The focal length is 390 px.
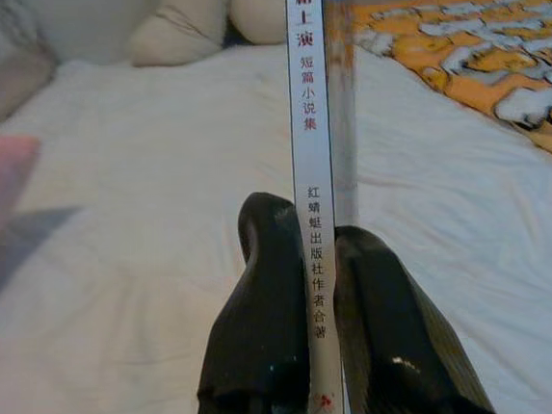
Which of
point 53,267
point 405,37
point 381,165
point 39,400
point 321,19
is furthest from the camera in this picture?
point 405,37

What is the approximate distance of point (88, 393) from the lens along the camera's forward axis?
0.821 ft

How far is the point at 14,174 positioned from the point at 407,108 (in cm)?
49.4

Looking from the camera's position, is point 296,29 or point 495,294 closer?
point 296,29

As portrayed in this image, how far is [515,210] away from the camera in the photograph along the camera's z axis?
0.35 meters

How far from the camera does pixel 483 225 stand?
1.120 feet

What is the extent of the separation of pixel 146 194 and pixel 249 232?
399 mm

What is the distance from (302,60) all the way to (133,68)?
998 millimetres

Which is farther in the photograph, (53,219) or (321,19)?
(53,219)

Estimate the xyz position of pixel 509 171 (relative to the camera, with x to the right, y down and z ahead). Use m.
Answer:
(0.245, -0.037, 0.405)

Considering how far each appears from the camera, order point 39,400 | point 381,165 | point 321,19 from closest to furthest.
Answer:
1. point 321,19
2. point 39,400
3. point 381,165

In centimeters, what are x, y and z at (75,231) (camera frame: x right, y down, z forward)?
(-20.5, 2.5, 40.8)

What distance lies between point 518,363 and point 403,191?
19.8 cm

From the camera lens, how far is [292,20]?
8.2 cm

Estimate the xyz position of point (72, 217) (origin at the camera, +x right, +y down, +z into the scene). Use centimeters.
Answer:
(-22.1, 1.1, 43.3)

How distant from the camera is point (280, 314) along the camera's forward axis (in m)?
0.06

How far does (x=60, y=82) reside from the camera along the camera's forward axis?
0.94 metres

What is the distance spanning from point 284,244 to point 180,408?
0.20m

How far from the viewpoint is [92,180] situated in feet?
1.65

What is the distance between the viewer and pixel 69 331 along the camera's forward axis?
0.29 m

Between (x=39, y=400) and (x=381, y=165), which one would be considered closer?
(x=39, y=400)

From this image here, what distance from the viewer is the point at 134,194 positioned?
461 millimetres
